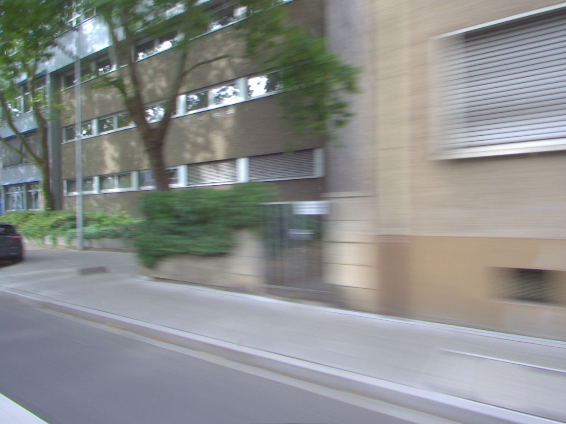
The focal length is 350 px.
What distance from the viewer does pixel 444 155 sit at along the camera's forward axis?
4.25 m

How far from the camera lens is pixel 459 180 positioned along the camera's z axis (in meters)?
4.18

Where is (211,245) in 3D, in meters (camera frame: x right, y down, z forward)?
(-1.29, 0.58, 6.27)

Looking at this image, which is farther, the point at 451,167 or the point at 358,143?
the point at 358,143

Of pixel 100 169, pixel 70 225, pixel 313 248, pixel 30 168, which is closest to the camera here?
pixel 313 248

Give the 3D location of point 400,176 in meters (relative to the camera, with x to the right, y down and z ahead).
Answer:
(1.55, -0.45, 4.55)

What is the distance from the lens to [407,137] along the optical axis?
4.50 m

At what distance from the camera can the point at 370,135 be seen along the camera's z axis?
478 centimetres

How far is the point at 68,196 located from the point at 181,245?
24.1m

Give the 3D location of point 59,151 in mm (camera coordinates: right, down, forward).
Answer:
(-16828, -4389, 26734)

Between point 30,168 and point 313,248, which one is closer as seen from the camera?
point 313,248

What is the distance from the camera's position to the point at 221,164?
18.0m

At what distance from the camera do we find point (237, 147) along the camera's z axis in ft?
56.4

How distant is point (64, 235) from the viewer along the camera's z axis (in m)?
15.6

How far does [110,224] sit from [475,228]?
50.6ft

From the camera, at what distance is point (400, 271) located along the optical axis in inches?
178

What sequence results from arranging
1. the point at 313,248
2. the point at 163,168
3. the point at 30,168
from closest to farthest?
the point at 313,248 → the point at 163,168 → the point at 30,168

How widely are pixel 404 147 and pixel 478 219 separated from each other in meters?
1.25

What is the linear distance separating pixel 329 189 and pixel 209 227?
865cm

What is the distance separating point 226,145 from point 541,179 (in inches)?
600

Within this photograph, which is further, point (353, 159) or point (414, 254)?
point (353, 159)

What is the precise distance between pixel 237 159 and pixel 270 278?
38.2 feet

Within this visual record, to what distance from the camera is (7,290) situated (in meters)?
7.30
